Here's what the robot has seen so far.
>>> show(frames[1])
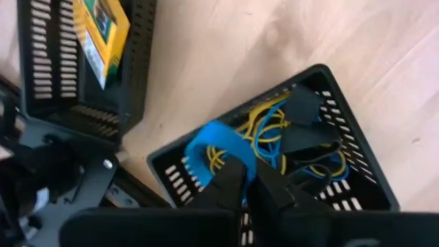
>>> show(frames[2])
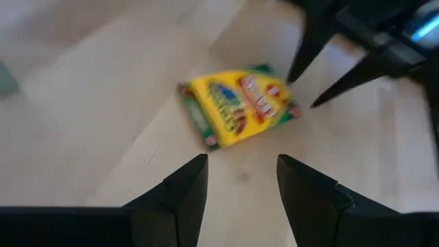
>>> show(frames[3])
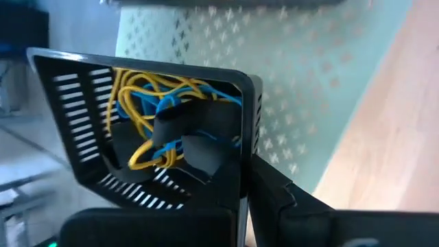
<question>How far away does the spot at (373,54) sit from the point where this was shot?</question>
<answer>About 125 mm from the camera.</answer>
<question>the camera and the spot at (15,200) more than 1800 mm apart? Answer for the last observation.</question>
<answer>Yes.</answer>
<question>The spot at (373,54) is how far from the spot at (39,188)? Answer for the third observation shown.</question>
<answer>My estimate is 3520 mm.</answer>
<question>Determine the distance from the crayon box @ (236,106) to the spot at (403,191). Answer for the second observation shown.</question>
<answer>Close to 217 mm.</answer>
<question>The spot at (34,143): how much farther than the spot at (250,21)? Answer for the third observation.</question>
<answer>Roughly 2426 mm.</answer>
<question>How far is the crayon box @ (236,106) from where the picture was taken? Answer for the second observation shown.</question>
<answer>Maybe 201 mm.</answer>
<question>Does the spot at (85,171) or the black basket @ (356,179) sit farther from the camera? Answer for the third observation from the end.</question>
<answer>The farther one is the spot at (85,171).</answer>
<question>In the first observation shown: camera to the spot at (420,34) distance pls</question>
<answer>The depth is 164 mm.</answer>
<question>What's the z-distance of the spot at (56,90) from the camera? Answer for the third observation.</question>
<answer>I'd estimate 173 mm.</answer>
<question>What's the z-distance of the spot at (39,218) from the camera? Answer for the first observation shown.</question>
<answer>Roughly 290 mm.</answer>
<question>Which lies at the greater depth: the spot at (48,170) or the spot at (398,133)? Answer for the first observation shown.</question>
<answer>The spot at (48,170).</answer>
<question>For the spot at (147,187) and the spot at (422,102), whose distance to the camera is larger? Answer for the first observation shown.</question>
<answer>The spot at (147,187).</answer>
